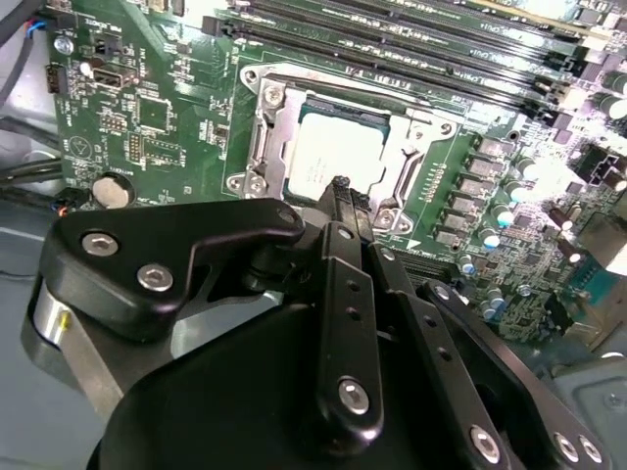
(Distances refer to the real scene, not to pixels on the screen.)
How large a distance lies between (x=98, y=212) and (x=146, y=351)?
0.099 ft

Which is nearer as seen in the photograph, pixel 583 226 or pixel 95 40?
pixel 95 40

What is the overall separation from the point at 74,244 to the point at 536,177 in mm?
189

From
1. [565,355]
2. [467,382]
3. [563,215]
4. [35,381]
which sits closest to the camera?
[467,382]

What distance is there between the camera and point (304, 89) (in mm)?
175

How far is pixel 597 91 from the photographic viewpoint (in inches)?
6.63

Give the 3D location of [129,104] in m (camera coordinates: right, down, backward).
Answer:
(-0.090, -0.063, -0.190)

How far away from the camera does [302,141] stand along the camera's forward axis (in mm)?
184

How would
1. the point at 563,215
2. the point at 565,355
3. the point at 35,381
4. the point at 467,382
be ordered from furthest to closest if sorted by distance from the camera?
the point at 565,355, the point at 563,215, the point at 35,381, the point at 467,382

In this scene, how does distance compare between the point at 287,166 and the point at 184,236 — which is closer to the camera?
the point at 184,236

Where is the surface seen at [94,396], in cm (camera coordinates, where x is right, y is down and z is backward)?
(-3.8, 2.8, -6.7)

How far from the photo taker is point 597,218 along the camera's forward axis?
7.73 inches

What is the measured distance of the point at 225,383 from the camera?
2.51 inches

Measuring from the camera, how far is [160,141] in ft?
0.65

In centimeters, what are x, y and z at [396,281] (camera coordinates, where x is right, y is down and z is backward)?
(2.4, 1.4, -11.0)

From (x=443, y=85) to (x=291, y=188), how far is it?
85 millimetres

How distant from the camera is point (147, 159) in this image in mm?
205

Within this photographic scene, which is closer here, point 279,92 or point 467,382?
point 467,382

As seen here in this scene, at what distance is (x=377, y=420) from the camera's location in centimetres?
6.1

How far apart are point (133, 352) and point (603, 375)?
0.21 meters

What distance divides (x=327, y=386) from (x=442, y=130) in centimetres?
15.3

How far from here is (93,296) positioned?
67mm
